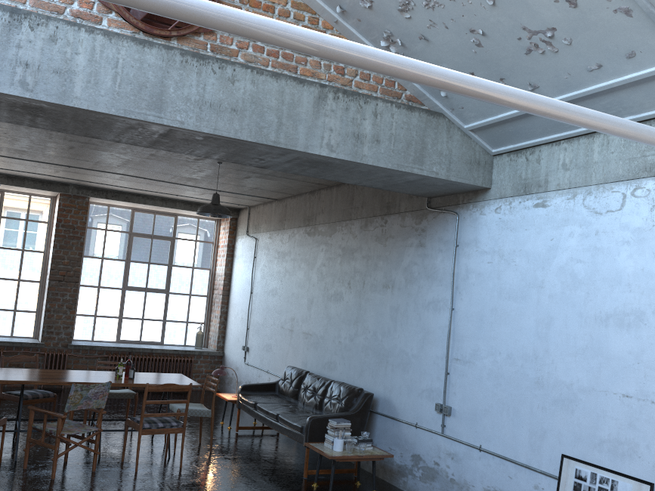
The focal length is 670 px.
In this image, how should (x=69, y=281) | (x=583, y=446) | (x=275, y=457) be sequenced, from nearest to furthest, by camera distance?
(x=583, y=446)
(x=275, y=457)
(x=69, y=281)

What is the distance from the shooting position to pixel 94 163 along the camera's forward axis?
10.4 metres

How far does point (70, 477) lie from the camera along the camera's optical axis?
7.12m

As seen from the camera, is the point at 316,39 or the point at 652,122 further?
the point at 652,122

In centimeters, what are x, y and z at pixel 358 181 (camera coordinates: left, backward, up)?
(-34, -731, 70)

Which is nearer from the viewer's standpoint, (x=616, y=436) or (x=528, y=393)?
(x=616, y=436)

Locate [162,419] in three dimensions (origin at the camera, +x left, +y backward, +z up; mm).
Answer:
(1963, -7975, -2066)

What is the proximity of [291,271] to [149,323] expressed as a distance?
14.7 feet

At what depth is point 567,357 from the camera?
5828 millimetres

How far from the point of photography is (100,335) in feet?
45.7

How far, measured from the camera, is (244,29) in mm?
2458

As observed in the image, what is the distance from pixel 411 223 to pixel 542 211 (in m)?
2.22

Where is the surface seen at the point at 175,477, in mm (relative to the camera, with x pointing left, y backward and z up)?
(1687, -7475, -2581)

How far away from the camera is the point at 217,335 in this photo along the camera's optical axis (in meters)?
14.3

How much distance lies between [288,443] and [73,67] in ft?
20.9

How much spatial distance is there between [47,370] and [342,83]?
5372 mm

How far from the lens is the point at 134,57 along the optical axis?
5416 mm

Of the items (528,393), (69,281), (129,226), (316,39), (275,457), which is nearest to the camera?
(316,39)

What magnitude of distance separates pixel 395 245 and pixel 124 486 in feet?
13.8

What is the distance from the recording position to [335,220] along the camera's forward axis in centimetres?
1021

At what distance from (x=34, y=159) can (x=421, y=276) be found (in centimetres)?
647

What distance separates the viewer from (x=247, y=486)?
741 centimetres

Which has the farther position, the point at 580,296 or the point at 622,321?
the point at 580,296
